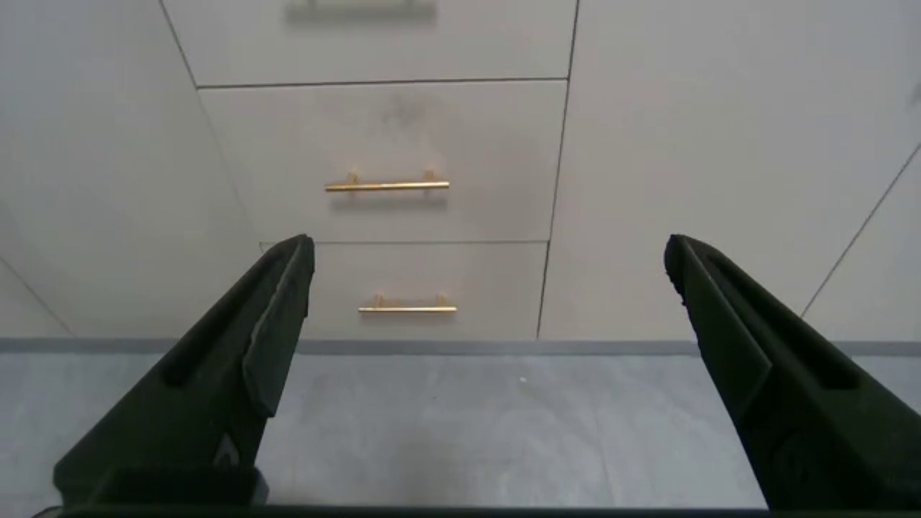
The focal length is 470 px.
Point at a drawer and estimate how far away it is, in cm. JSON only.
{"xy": [471, 131], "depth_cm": 56.1}
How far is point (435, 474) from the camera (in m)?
0.707
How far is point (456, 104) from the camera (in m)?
0.538
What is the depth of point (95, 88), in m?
0.529
